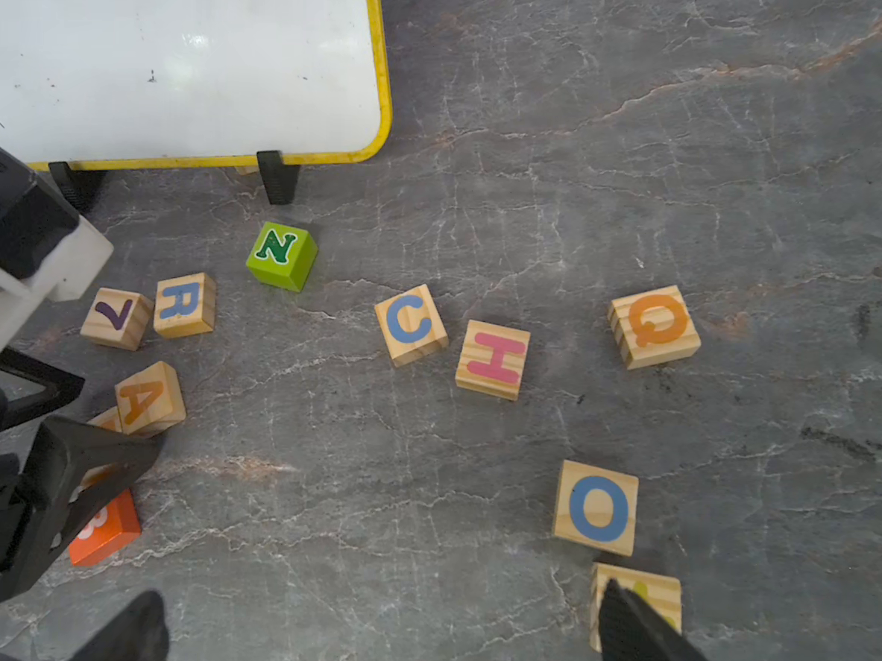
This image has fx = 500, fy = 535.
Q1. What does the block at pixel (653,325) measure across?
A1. About 1.3 inches, judging by the image.

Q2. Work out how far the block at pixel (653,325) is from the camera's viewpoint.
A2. I'd say 9.1 inches.

